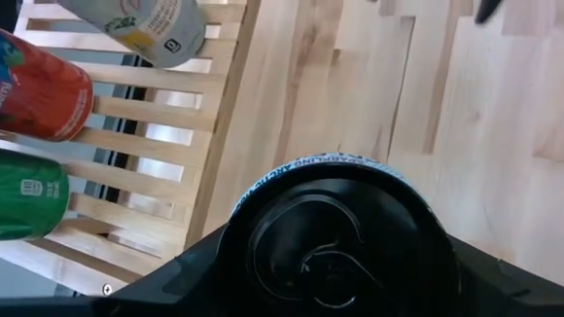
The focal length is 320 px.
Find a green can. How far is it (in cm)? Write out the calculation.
Position in the image: (25, 179)
Edge pixels: (26, 155), (26, 238)
Apparent size = 238 − 155 = 83 px
Physical size ≈ 6.0 cm
Depth = focal length × physical size ÷ apparent size = 320 × 6.0 ÷ 83 = 23.1 cm
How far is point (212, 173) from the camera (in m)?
0.226
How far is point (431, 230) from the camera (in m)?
0.078
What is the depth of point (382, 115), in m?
0.351
